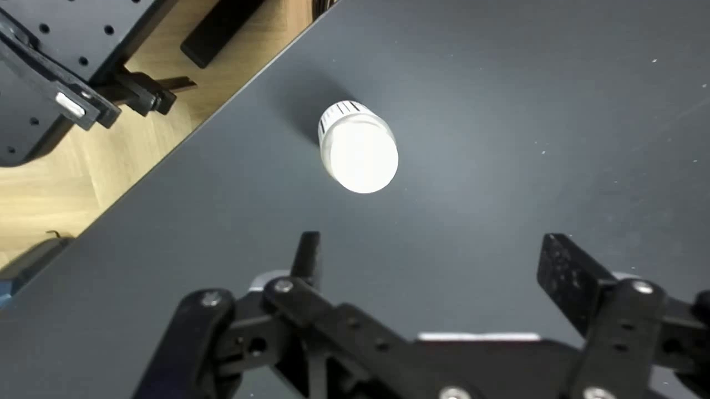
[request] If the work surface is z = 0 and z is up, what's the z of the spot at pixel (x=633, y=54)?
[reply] 0.0 centimetres
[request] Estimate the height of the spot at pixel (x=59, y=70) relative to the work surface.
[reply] 2.0 centimetres
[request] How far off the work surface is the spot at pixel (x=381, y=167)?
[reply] 11.0 centimetres
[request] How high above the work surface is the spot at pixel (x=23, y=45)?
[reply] 2.0 centimetres
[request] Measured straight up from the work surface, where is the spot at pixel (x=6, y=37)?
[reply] 2.1 centimetres
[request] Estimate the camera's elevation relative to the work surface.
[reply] 34.6 centimetres
